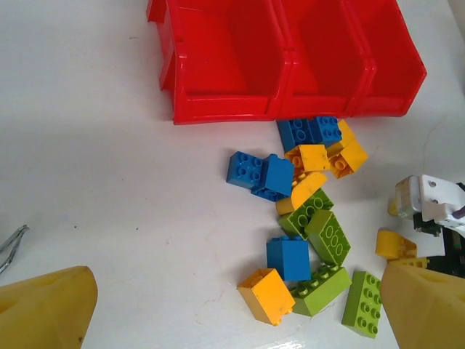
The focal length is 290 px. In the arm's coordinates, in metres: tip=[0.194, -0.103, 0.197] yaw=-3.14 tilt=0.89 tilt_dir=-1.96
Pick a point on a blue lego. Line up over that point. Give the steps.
Blue lego: pixel (288, 256)
Spot straight below the gripper: (149, 279)
Error right in the image ≈ 0.126 m
Error up in the image ≈ 0.021 m
Image right, in the arm's axes = (cos(yaw), sin(yaw)) = (cos(-3.14), sin(-3.14)) = (-1.000, -0.002)
Image up, in the arm's axes = (-sin(yaw), cos(yaw)) = (0.002, -1.000)
Move = error right × image right + error up × image up = 0.126 × (-1.000, -0.002) + 0.021 × (0.002, -1.000) = (-0.126, -0.021) m
Target = tip + move = (0.194, -0.103) + (-0.126, -0.021) = (0.068, -0.124) m
Distance to move = √((-0.126)² + (-0.021)²) = 0.128 m
Already lined up (within 0.02 m)? 0.128 ≥ 0.02, so no
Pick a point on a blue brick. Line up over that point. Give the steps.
Blue brick: pixel (273, 188)
Spot straight below the gripper: (149, 279)
Error right in the image ≈ 0.111 m
Error up in the image ≈ 0.088 m
Image right, in the arm's axes = (cos(yaw), sin(yaw)) = (cos(-3.14), sin(-3.14)) = (-1.000, -0.002)
Image up, in the arm's axes = (-sin(yaw), cos(yaw)) = (0.002, -1.000)
Move = error right × image right + error up × image up = 0.111 × (-1.000, -0.002) + 0.088 × (0.002, -1.000) = (-0.111, -0.088) m
Target = tip + move = (0.194, -0.103) + (-0.111, -0.088) = (0.083, -0.191) m
Distance to move = √((-0.111)² + (-0.088)²) = 0.142 m
Already lined up (within 0.02 m)? 0.142 ≥ 0.02, so no
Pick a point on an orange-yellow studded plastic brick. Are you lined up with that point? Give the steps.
Orange-yellow studded plastic brick: pixel (265, 294)
Spot straight below the gripper: (149, 279)
Error right in the image ≈ 0.099 m
Error up in the image ≈ -0.013 m
Image right, in the arm's axes = (cos(yaw), sin(yaw)) = (cos(-3.14), sin(-3.14)) = (-1.000, -0.002)
Image up, in the arm's axes = (-sin(yaw), cos(yaw)) = (0.002, -1.000)
Move = error right × image right + error up × image up = 0.099 × (-1.000, -0.002) + (-0.013) × (0.002, -1.000) = (-0.099, 0.013) m
Target = tip + move = (0.194, -0.103) + (-0.099, 0.013) = (0.095, -0.090) m
Distance to move = √((-0.099)² + 0.013²) = 0.100 m
Lined up (within 0.02 m)? 0.100 ≥ 0.02, so no
